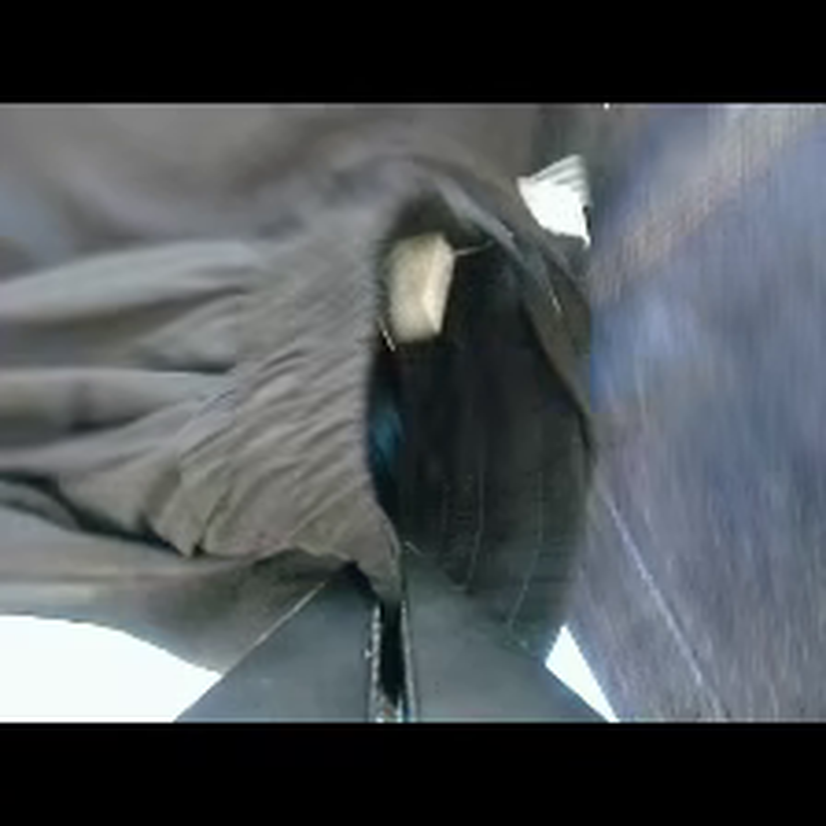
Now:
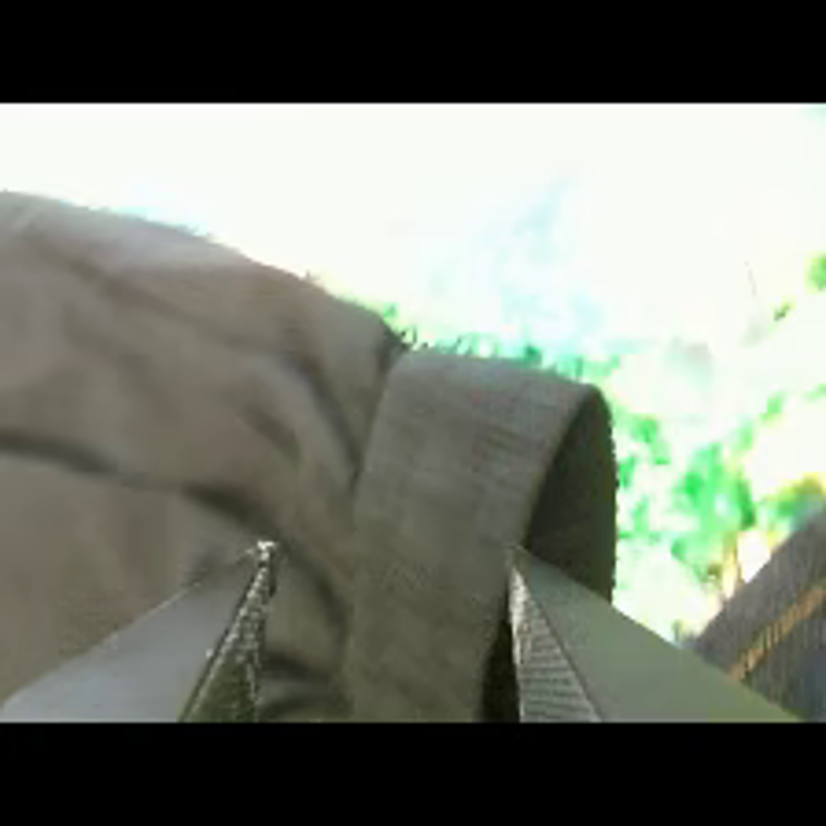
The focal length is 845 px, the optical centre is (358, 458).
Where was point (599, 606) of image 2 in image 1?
on the gripper
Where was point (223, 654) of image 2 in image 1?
on the gripper
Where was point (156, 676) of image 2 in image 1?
on the gripper
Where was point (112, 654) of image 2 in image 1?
on the gripper
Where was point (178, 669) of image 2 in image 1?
on the gripper
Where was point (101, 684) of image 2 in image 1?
on the gripper
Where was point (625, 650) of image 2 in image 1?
on the gripper
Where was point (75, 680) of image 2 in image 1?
on the gripper
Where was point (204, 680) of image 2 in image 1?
on the gripper
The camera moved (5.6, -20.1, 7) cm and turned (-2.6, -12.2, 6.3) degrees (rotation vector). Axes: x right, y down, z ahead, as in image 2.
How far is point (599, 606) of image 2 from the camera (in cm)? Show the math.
Same point in image 1: it moves with the camera, so can't triangulate
Depth ≈ 13.6 cm
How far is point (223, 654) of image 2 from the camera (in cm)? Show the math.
Same point in image 1: it moves with the camera, so can't triangulate
Depth ≈ 12.9 cm
